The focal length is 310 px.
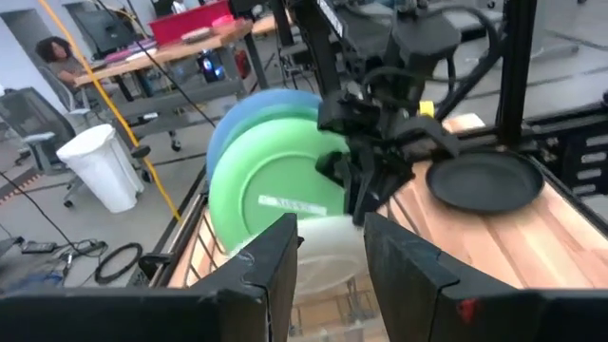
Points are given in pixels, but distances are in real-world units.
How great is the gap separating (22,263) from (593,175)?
3.150 metres

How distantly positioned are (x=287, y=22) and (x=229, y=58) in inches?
47.40

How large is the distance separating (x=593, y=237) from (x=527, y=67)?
0.329 m

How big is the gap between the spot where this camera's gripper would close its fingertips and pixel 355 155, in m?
0.247

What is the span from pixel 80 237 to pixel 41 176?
198.0 centimetres

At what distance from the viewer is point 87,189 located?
10.009 feet

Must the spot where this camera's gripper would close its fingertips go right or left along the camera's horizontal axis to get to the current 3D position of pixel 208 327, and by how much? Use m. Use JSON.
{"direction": "left", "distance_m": 0.022}

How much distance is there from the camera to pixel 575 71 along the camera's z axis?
2.657m

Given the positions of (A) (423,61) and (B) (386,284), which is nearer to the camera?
(B) (386,284)

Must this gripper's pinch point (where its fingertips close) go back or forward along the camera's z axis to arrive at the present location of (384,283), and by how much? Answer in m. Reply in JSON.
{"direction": "back", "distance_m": 0.022}

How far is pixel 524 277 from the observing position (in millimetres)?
418

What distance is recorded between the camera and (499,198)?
542mm

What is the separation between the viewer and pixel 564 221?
477mm

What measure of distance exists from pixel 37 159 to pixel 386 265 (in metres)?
3.475

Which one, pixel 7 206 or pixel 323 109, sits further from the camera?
pixel 7 206

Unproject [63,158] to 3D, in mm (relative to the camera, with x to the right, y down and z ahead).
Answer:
(-1764, -115, 2205)

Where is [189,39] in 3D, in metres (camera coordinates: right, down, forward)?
(-0.817, -0.940, 2.134)

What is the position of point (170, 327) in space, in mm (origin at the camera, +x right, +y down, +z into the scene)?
(-16, 18, 36)

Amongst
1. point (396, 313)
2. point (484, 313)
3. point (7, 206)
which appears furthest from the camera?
point (7, 206)

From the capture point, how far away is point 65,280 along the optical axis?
1.935 metres

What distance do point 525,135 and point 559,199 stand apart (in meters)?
0.199

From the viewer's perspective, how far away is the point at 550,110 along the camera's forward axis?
2.271 meters

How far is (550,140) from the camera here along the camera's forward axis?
26.30 inches

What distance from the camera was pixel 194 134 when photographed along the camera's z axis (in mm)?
3571

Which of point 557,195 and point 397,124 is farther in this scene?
point 557,195

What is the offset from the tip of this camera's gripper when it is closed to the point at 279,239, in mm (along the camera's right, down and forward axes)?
(-17, -2, -29)

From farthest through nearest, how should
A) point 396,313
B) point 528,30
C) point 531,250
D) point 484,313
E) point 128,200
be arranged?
point 128,200 → point 528,30 → point 531,250 → point 396,313 → point 484,313
